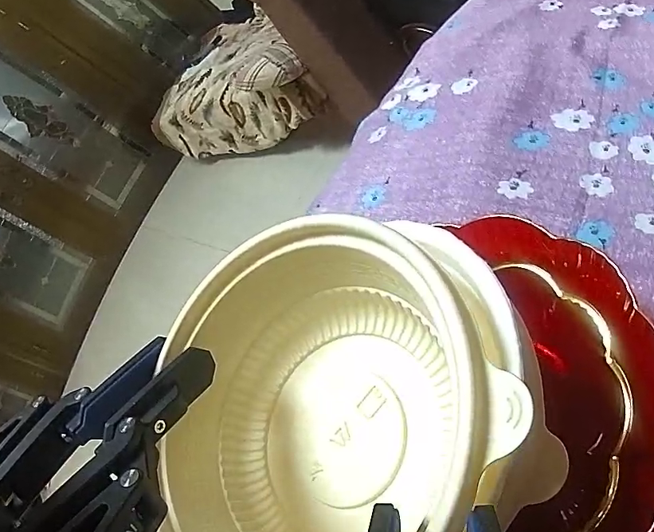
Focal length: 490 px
closer to camera: point (380, 79) or point (166, 325)?
point (380, 79)
is point (297, 314) nearer to camera compared to point (403, 206)
Reply YES or NO.
YES
Point (68, 305) is less than 1.5 metres from camera, true? Reply YES or NO.
NO
What depth would a depth sensor at the camera report for point (112, 122) in m? No need to be exact.
2.7
Using depth, how far is point (297, 314) from point (68, 305) in m? No need to be exact.
3.0
How far is it from point (380, 79) over to point (166, 325) in m? No need to be exact.
1.3
